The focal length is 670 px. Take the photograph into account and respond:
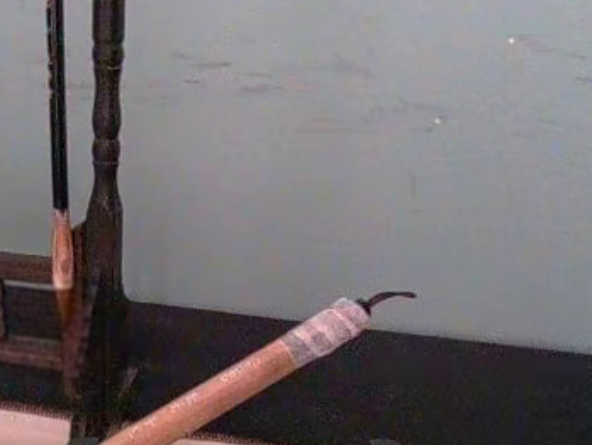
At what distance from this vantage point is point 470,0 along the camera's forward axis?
0.424 metres

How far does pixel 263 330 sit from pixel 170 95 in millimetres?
176

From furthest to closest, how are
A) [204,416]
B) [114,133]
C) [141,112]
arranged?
1. [141,112]
2. [114,133]
3. [204,416]

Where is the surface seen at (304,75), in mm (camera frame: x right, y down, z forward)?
(4, -95, 445)

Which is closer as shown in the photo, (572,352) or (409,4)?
(409,4)

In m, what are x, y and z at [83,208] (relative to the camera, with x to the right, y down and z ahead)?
(-0.159, -0.011, 0.486)

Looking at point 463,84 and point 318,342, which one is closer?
point 318,342

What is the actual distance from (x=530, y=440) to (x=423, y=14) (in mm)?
259

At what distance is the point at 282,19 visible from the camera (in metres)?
0.433

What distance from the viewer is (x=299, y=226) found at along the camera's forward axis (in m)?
0.480

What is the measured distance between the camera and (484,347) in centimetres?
48.3

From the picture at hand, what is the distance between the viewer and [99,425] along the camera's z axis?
0.320 meters

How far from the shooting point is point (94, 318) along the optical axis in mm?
296

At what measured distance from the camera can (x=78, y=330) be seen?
0.298m

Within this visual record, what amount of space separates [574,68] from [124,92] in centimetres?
28.6

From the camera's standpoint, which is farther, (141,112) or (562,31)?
(141,112)

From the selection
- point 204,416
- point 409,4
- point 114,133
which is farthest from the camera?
point 409,4

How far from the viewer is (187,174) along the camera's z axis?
1.548ft

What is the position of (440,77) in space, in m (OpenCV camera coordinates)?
(0.089, -0.091, 0.441)

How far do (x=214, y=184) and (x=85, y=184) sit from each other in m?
0.097

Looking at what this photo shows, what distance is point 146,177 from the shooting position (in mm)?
474

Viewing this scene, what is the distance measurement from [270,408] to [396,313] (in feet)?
0.474

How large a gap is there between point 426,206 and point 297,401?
16.2cm
